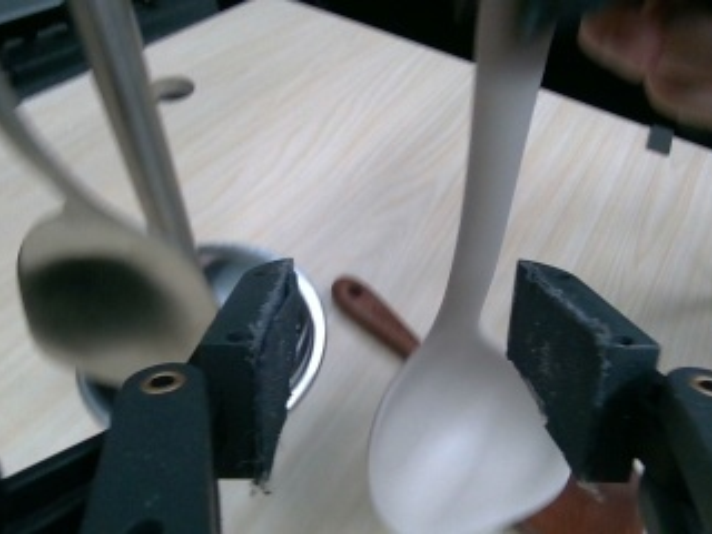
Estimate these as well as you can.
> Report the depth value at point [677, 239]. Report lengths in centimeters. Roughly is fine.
38 cm
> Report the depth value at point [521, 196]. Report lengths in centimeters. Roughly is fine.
41 cm
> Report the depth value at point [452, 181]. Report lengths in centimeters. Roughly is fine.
42 cm
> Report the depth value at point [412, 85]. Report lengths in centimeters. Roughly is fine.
51 cm
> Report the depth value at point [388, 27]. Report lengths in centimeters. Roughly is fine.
163 cm
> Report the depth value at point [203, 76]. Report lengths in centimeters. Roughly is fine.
50 cm
